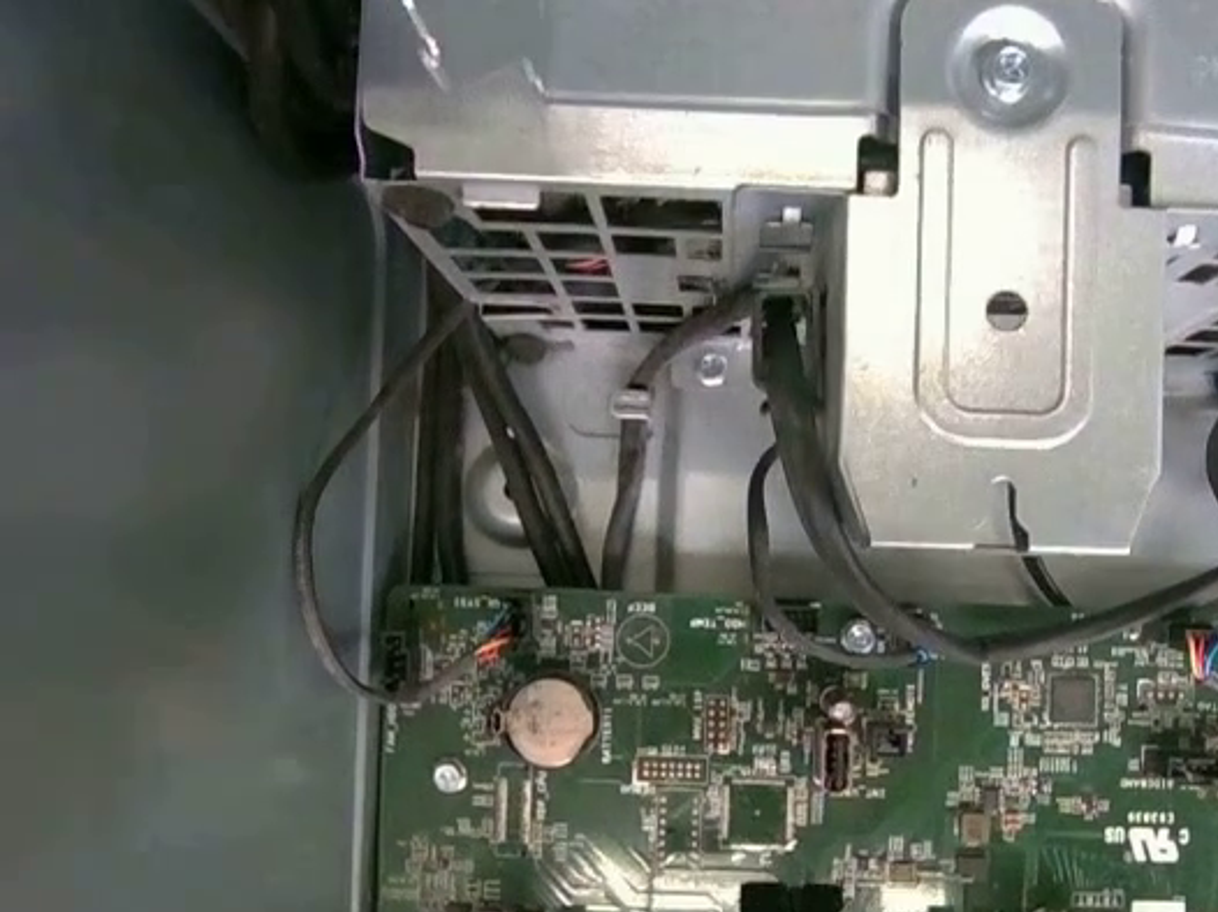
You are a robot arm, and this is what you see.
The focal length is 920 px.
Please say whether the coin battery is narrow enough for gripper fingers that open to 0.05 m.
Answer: yep
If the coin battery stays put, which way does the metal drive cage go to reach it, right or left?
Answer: left
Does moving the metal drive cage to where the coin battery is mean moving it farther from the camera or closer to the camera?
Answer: farther
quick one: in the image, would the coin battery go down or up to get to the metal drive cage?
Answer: up
